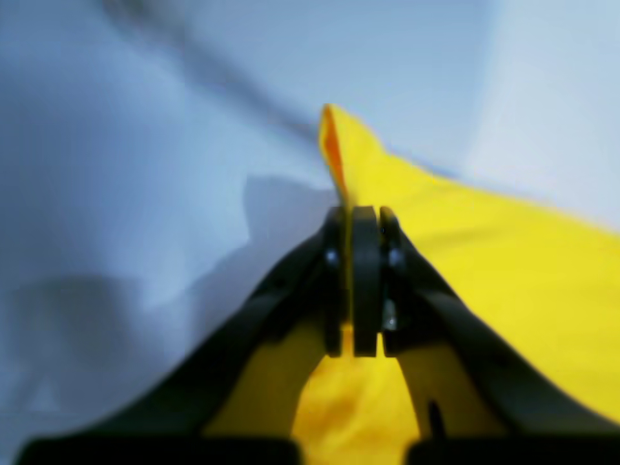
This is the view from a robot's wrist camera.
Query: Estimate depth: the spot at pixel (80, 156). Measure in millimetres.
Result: Along the camera's viewing axis, the spot at pixel (80, 156) is 190 millimetres out.
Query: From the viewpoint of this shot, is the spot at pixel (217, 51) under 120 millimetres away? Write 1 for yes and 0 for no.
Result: 0
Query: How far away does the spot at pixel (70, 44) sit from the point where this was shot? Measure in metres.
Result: The distance from the camera to the spot at pixel (70, 44) is 0.203 metres.
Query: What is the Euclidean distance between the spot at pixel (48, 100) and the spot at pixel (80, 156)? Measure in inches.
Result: Straight-line distance, the spot at pixel (48, 100) to the spot at pixel (80, 156): 1.4 inches.
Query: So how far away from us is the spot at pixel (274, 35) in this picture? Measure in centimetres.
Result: From the viewpoint of this photo, the spot at pixel (274, 35) is 20.6 centimetres away.
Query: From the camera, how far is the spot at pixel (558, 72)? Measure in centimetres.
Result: The camera is separated from the spot at pixel (558, 72) by 20.6 centimetres.
